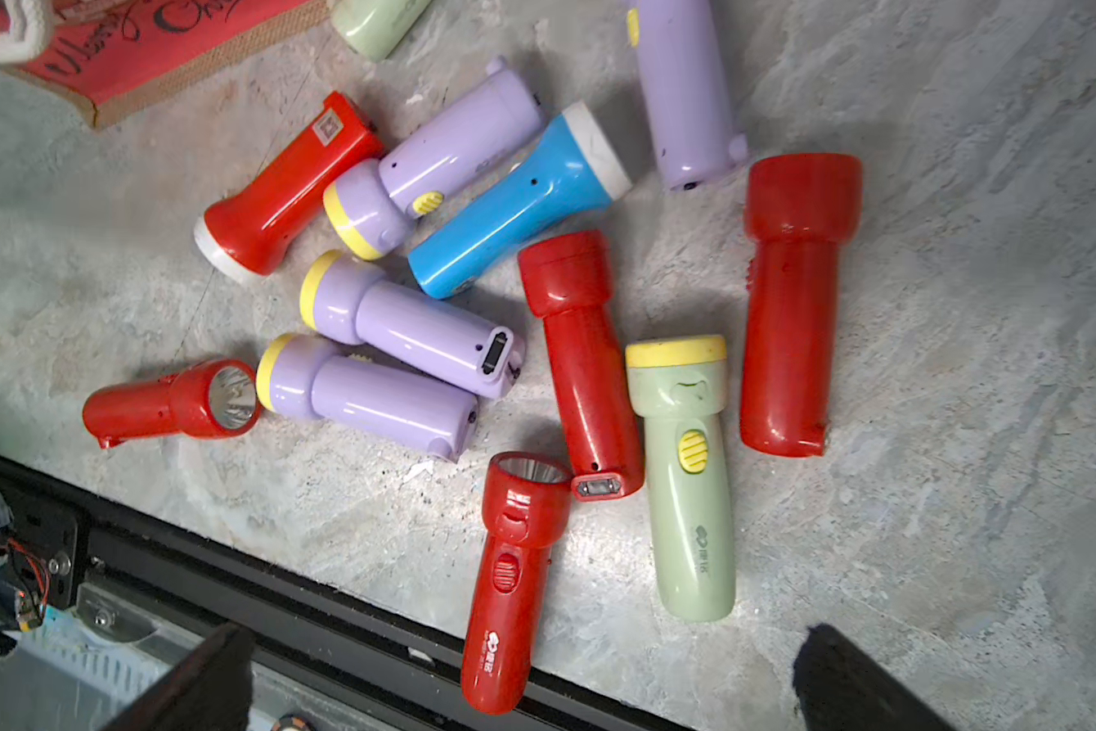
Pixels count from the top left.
The pale green flashlight at (x=675, y=368) is roughly 3.6 cm across.
Comparing the pale green flashlight at (x=675, y=368) with the lilac flashlight at (x=359, y=307), the nearer to the camera is the pale green flashlight.
Along its longest axis, the pale green flashlight at (x=675, y=368) measures 11.9 cm.
